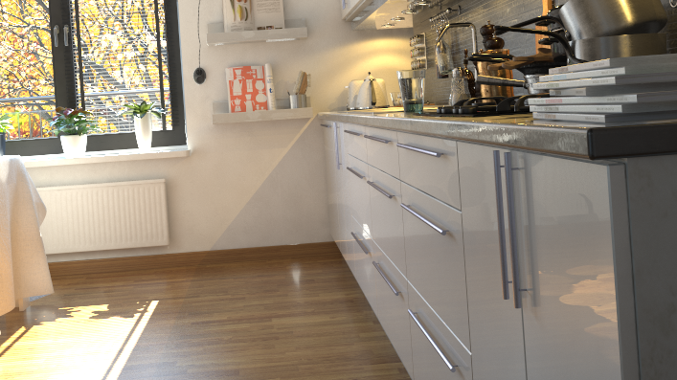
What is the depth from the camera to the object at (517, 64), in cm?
215.2
